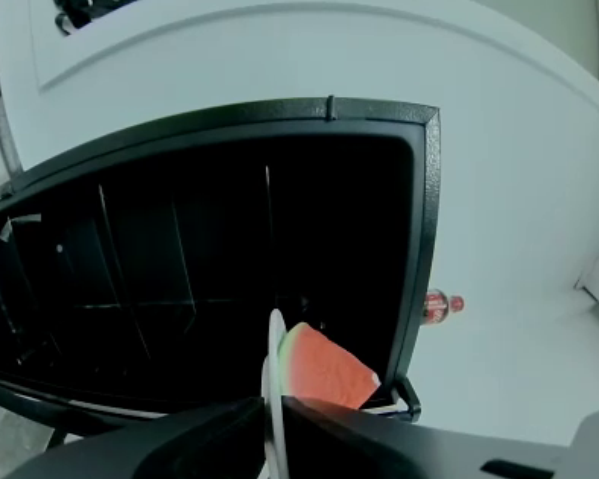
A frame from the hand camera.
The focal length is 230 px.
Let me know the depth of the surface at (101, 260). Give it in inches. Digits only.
19.9
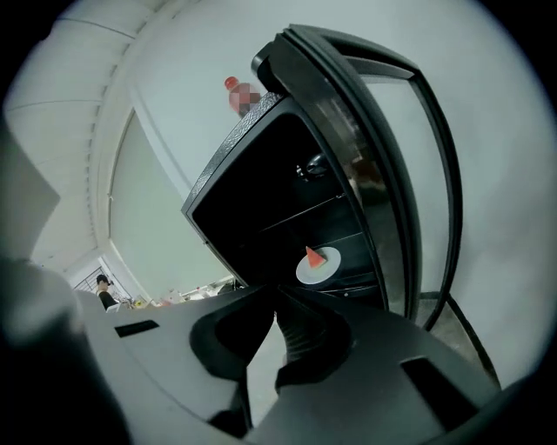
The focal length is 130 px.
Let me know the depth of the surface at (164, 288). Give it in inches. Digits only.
66.7
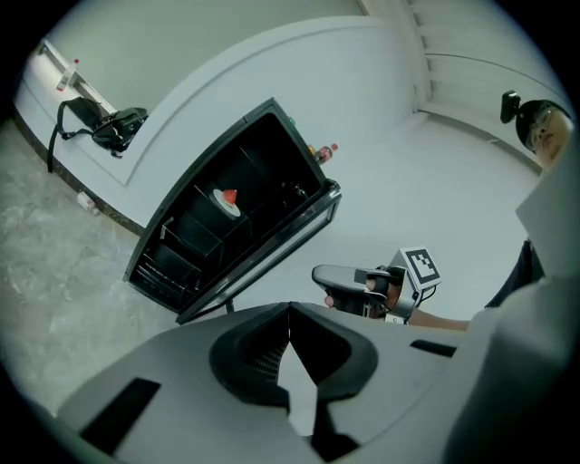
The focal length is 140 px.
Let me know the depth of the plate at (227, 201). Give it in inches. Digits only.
22.0
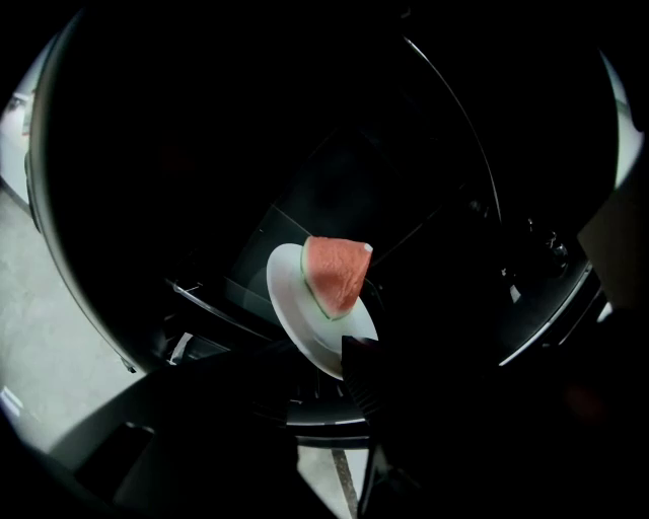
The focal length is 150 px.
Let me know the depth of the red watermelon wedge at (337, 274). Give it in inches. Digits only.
5.6
